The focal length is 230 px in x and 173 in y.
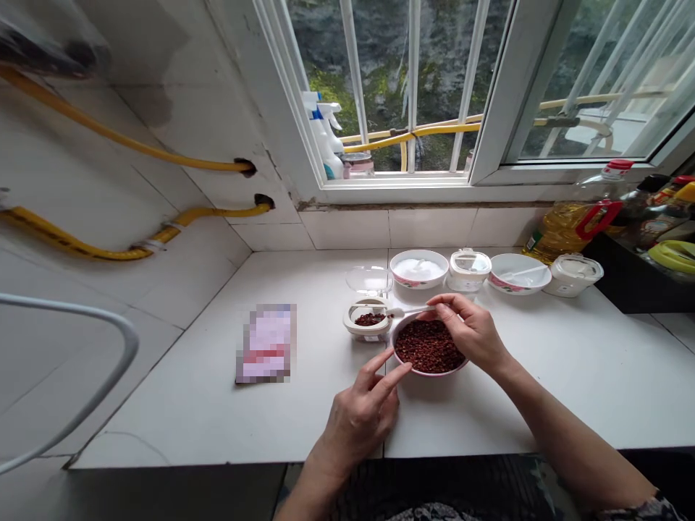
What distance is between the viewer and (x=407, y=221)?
0.510 m

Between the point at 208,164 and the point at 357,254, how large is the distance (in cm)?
35.2

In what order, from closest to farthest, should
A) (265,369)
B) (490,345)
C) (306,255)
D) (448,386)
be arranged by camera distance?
(490,345) < (448,386) < (265,369) < (306,255)

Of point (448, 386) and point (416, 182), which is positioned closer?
point (448, 386)

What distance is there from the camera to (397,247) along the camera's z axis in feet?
1.919

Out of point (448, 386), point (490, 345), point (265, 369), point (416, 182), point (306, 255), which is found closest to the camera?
point (490, 345)

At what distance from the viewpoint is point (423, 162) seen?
22.586 ft

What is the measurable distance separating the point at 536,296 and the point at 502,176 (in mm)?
336

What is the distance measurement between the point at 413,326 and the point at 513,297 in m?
0.235

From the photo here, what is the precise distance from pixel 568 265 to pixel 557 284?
0.054 m

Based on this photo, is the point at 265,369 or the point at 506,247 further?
the point at 506,247

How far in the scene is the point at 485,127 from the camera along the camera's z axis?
1.144ft

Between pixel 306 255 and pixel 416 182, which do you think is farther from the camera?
pixel 306 255

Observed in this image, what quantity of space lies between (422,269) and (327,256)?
0.269 meters

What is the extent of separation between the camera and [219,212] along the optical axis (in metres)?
0.553

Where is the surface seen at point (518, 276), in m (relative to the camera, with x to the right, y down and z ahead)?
(0.356, 0.046, 0.409)

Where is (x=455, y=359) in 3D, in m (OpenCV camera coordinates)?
(0.149, 0.186, 0.291)

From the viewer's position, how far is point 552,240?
404mm

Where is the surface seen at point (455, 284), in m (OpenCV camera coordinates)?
(0.216, 0.066, 0.424)

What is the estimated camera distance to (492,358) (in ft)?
0.713

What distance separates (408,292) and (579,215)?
0.389 meters

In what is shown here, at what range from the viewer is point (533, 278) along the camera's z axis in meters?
0.393

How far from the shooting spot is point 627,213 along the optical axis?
350 mm
